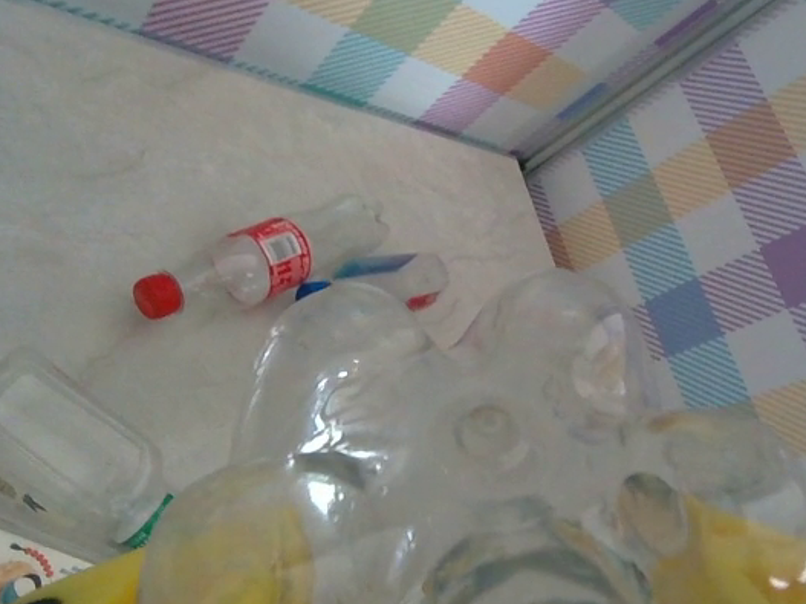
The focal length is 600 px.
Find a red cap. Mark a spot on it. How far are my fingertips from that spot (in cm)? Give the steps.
Where the fingertips would meet: at (478, 532), depth ≈ 9.3 cm
Red cap: at (156, 294), depth ≈ 40.0 cm
Ahead = object depth − fingertip depth = 40.0 − 9.3 = 30.7 cm
Right of the fingertips ≈ -21.3 cm
Down from the fingertips ≈ -4.2 cm
Straight-line distance = √(ahead² + right² + down²) = √(30.7² + (-21.3)² + (-4.2)²) = 37.6 cm
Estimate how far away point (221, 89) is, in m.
0.571
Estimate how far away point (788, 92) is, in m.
0.759
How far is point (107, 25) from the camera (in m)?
0.533
